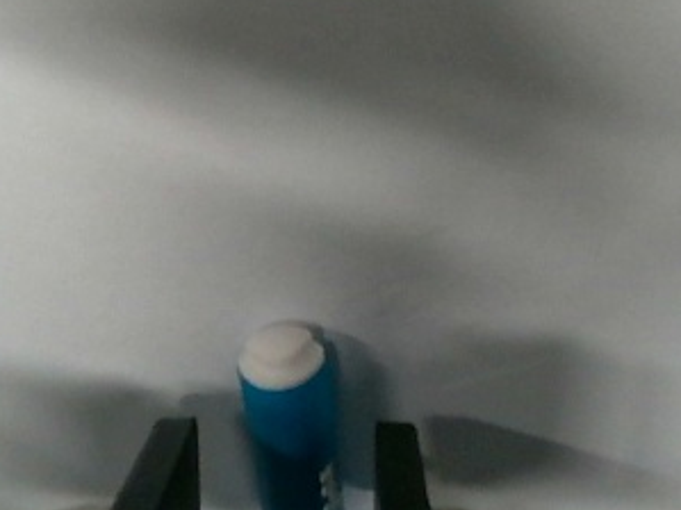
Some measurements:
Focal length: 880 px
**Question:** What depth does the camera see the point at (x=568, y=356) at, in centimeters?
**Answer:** Looks like 16.2 cm.

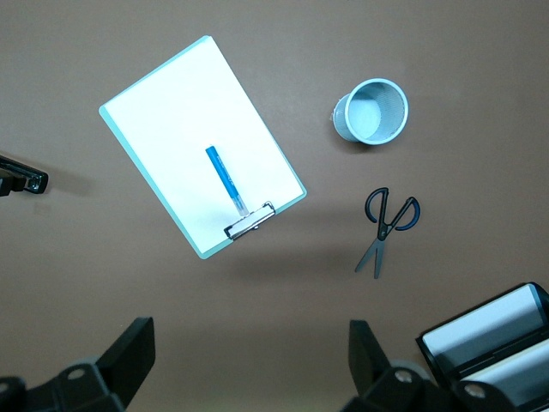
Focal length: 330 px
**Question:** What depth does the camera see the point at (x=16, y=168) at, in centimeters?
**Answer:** Looks like 54.8 cm.

